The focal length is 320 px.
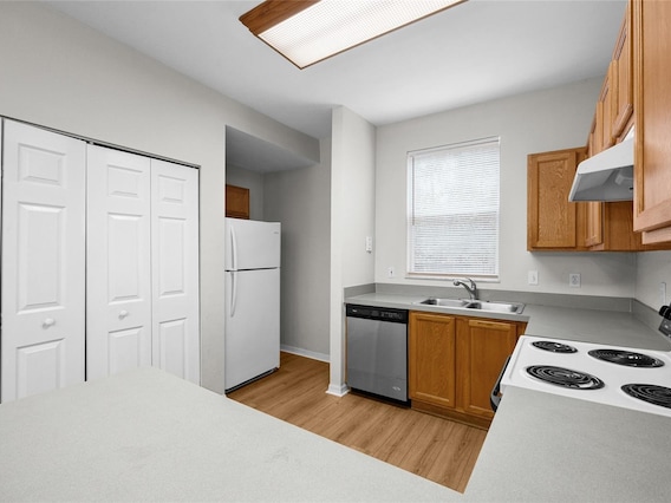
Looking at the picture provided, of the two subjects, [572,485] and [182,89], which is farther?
[182,89]

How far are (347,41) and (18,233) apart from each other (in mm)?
2095

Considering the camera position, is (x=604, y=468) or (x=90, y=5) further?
(x=90, y=5)

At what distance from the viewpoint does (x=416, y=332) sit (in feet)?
8.77

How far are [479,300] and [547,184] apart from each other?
3.69 feet

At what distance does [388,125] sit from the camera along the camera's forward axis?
3.50 m

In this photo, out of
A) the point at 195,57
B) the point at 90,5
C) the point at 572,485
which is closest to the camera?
the point at 572,485

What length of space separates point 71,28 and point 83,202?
1014 mm

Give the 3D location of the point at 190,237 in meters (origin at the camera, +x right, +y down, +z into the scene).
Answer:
(-1.14, -0.11, 2.61)

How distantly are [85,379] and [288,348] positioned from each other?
256cm

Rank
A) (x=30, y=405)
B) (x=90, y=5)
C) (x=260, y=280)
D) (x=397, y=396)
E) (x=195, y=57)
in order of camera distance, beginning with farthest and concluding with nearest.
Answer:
(x=260, y=280), (x=397, y=396), (x=195, y=57), (x=90, y=5), (x=30, y=405)

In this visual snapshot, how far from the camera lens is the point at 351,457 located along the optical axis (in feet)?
1.95

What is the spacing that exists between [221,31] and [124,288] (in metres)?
1.79

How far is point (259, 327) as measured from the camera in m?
3.32

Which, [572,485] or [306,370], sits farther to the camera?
[306,370]

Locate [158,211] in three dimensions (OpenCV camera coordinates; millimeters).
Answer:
(-1281, -288, 2400)

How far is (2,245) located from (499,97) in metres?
3.62

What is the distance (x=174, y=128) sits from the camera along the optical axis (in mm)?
2482

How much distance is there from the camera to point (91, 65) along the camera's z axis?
2.04 meters

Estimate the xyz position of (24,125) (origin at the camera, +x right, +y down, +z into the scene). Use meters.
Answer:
(-1.66, -0.67, 1.79)

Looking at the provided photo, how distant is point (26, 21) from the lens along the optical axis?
5.84 ft

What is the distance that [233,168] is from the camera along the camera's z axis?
13.7 feet

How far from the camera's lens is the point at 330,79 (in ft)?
8.59
